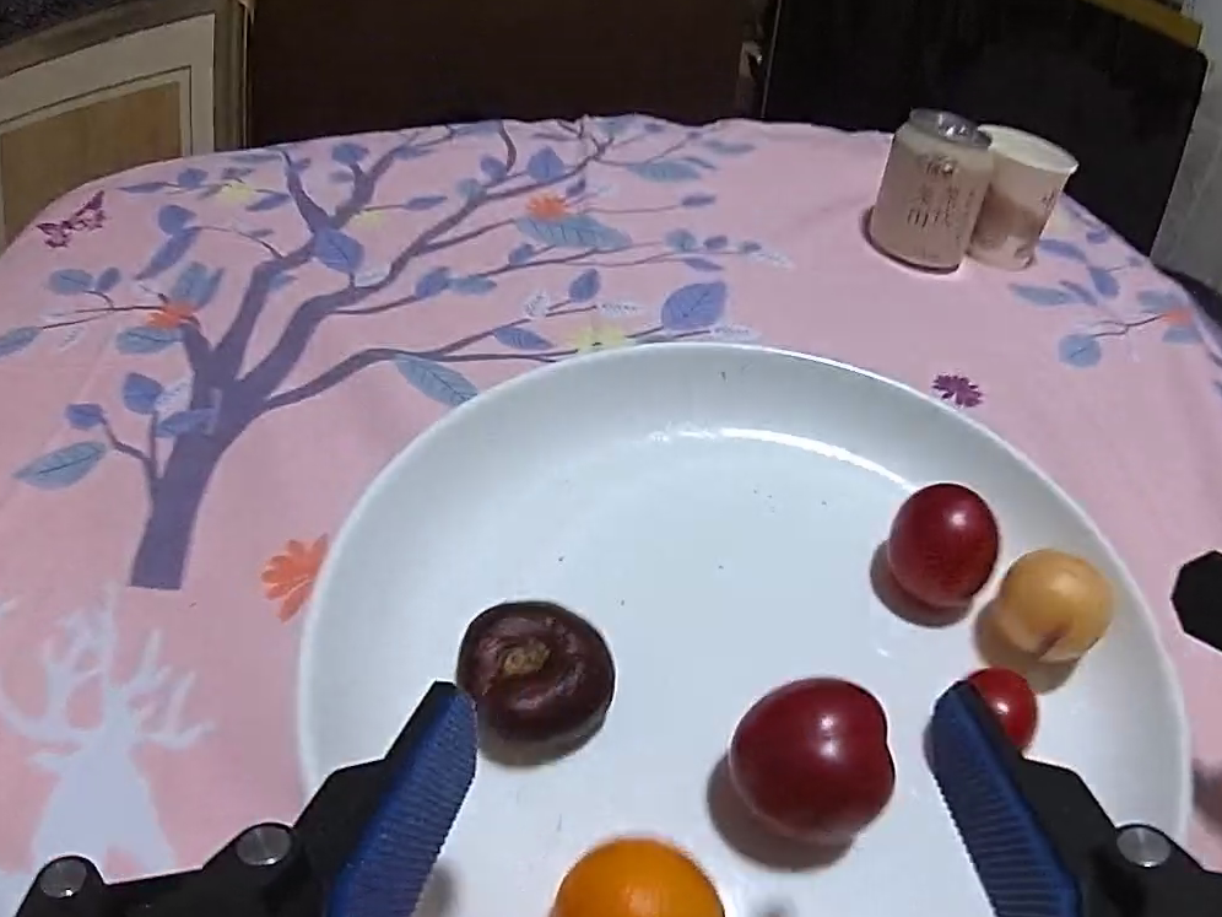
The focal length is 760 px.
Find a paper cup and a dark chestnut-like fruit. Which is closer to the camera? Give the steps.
Paper cup: pixel (1029, 167), depth ≈ 41.0 cm
Dark chestnut-like fruit: pixel (539, 672), depth ≈ 18.5 cm
Comparison: 18.5 < 41.0
Closer: dark chestnut-like fruit
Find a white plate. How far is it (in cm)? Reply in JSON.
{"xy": [709, 500], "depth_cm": 26.5}
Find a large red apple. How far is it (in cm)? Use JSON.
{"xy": [811, 766], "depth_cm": 16.3}
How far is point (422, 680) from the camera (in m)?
0.19
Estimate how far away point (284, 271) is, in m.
0.34
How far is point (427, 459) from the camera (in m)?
0.22
